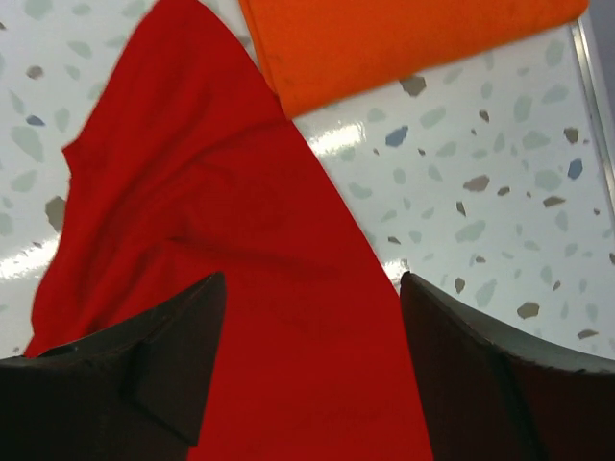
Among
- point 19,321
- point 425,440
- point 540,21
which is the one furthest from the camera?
point 425,440

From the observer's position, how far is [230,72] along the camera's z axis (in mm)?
255

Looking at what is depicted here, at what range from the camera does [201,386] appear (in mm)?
117

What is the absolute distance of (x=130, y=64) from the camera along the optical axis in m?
0.251

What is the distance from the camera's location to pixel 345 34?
23.8 centimetres

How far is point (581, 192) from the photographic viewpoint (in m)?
0.297

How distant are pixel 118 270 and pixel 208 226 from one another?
7.2 centimetres

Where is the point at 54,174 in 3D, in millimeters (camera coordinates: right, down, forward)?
(-182, -43, 260)

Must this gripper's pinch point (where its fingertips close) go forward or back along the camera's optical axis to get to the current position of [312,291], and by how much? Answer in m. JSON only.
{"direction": "forward", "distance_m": 0.137}

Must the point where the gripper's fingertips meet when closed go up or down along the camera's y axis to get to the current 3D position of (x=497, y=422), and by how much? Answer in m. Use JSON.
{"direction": "down", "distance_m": 0.017}

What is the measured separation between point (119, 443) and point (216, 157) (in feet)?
0.716

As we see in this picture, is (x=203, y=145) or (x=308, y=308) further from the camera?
(x=308, y=308)

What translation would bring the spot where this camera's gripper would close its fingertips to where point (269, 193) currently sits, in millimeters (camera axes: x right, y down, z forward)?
(-31, -49, 122)

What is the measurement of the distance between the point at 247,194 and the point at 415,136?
13.0cm

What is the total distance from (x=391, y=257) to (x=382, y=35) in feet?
0.508

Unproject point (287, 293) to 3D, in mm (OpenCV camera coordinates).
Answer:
(-21, 43, 285)

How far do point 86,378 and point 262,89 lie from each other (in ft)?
0.766

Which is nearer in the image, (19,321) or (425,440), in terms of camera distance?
(19,321)

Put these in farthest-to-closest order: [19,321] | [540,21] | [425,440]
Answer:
[425,440] → [19,321] → [540,21]

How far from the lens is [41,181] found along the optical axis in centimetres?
26.0

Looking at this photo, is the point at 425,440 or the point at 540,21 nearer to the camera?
the point at 540,21

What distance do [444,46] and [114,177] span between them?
24.0cm

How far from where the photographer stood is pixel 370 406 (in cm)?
30.7

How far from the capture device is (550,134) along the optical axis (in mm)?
288

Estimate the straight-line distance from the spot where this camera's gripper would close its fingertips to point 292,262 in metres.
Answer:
0.133

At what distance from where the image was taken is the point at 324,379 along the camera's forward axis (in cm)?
29.8

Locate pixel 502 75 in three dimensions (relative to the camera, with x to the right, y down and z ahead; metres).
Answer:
(0.138, -0.119, 0.277)
